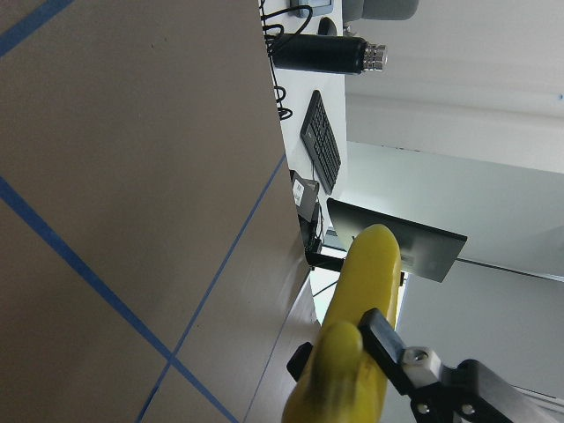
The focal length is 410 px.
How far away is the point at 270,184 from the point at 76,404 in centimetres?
43.9

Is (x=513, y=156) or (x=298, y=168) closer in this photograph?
(x=298, y=168)

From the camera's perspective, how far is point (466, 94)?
2352mm

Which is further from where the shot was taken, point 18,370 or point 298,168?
point 298,168

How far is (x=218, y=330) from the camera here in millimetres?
642

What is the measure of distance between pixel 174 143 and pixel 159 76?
7.2 centimetres

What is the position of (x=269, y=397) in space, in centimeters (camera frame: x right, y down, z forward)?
(-3.1, 43.9, 97.7)

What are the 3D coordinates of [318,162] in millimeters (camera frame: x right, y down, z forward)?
(114, -158, 1271)

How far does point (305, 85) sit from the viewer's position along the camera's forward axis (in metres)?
1.071

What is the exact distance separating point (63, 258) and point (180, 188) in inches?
6.34

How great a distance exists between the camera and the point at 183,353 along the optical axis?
0.555 m

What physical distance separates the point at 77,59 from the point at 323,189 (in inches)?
46.26

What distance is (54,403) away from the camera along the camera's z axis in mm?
361

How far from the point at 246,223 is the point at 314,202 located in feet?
1.610

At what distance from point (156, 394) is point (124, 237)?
0.233m

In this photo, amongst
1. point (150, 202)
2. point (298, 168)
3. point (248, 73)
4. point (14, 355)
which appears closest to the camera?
point (14, 355)

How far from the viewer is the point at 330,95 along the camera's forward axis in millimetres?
1290

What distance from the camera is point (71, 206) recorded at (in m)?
0.334

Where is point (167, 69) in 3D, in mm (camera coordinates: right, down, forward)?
(-113, -143, 407)

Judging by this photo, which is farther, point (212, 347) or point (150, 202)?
point (212, 347)

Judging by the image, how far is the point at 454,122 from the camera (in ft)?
7.594

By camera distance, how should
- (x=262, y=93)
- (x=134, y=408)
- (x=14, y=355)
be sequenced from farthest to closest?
1. (x=262, y=93)
2. (x=134, y=408)
3. (x=14, y=355)

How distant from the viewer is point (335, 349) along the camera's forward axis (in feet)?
0.594
